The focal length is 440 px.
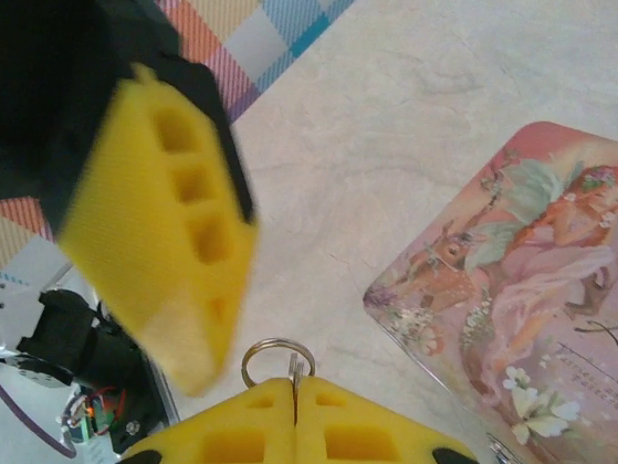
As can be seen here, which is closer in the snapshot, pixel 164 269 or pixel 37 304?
pixel 164 269

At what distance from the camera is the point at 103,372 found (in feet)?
1.515

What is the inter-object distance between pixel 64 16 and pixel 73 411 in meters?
0.537

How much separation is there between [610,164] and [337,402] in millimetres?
261

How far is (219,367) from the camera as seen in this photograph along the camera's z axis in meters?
0.085

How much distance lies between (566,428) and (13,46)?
25.5 cm

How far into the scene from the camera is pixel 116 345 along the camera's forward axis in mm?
481

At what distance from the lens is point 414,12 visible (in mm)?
599

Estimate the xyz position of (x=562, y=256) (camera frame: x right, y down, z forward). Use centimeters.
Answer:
(14.2, 1.4, 24.9)

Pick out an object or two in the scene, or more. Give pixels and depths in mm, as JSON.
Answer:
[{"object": "tin", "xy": [536, 293], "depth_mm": 246}]

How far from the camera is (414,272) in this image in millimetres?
290

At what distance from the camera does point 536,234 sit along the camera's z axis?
0.263 metres

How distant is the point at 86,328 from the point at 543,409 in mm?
418

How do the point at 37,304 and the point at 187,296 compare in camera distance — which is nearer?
the point at 187,296

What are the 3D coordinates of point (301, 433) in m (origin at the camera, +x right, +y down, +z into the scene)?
(-0.001, 0.032, 0.068)

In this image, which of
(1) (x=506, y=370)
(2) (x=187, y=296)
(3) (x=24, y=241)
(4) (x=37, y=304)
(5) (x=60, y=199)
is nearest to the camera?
(2) (x=187, y=296)

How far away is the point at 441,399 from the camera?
322 millimetres

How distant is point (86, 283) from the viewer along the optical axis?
672 mm
